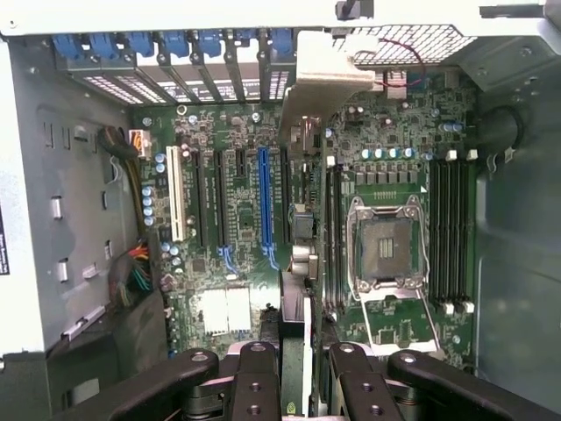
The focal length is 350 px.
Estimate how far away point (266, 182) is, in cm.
32.0
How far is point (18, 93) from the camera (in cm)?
17.6
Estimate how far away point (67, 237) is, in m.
0.21
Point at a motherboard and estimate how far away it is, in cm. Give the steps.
Location: (234, 193)
Edges: (144, 216), (472, 220)
Apparent size = √((472 − 144)² + (220 − 216)²) = 328 px
Physical size ≈ 31.6 cm
Depth = focal length × physical size / apparent size = 350 × 31.6 / 328 = 33.7 cm
